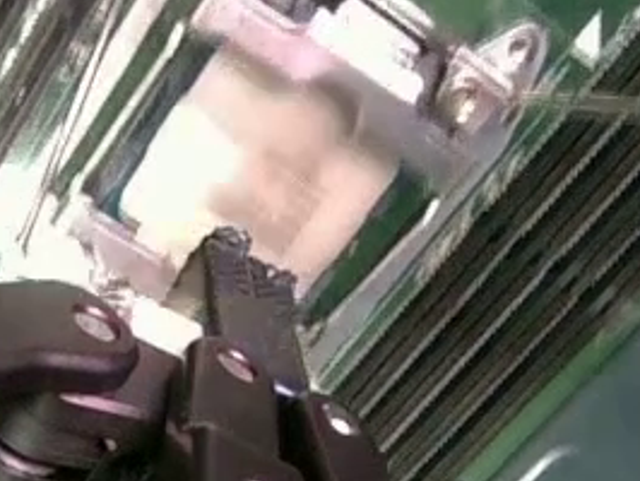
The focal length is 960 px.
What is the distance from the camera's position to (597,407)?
0.723ft

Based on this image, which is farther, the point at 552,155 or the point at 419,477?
the point at 419,477

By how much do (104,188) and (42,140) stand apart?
1.5 cm

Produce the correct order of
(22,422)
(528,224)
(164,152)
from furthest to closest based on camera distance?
(528,224) > (164,152) > (22,422)

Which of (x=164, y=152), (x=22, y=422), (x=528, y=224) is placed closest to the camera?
(x=22, y=422)

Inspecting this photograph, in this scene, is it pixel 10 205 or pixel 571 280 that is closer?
pixel 10 205

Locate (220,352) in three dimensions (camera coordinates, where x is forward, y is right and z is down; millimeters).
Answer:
(123, -13, 14)

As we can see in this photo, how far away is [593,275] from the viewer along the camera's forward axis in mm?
214

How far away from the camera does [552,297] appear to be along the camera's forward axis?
21.3 cm

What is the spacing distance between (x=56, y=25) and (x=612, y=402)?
140mm

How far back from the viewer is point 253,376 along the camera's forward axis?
122mm

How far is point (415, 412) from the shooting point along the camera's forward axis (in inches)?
8.66

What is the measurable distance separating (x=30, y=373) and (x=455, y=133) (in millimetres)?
117

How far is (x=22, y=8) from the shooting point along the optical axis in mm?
173

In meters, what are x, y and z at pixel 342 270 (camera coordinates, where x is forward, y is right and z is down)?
(0.201, 0.004, 0.006)

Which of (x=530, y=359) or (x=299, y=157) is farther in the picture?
(x=530, y=359)

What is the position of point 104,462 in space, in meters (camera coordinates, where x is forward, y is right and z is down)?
(0.108, -0.025, 0.026)

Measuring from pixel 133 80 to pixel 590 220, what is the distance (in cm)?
9.7

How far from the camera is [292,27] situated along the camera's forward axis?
0.588 feet

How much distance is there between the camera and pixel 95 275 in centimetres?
19.2

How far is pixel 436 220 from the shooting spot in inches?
8.00

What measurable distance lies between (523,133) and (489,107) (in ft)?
0.034
